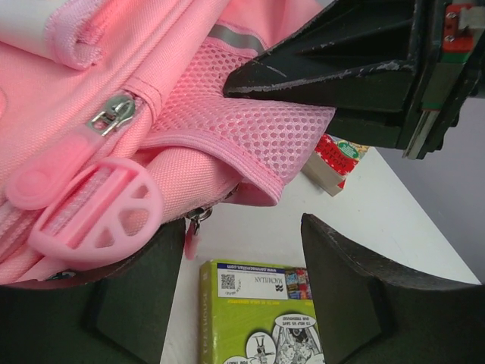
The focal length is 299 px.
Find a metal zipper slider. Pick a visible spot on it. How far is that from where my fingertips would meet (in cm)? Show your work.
Where the fingertips would meet: at (241, 221), depth ≈ 14.9 cm
Metal zipper slider: at (114, 114), depth ≈ 10.0 cm
Forward = object depth − fingertip depth = 10.0 − 14.9 = -4.9 cm
Right of the fingertips ≈ -4.2 cm
Down from the fingertips ≈ -4.2 cm
Total distance = √(forward² + right² + down²) = √((-4.9)² + (-4.2)² + (-4.2)²) = 7.7 cm
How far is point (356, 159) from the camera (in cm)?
41.4
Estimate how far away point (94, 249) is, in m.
0.084
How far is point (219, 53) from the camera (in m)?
0.135
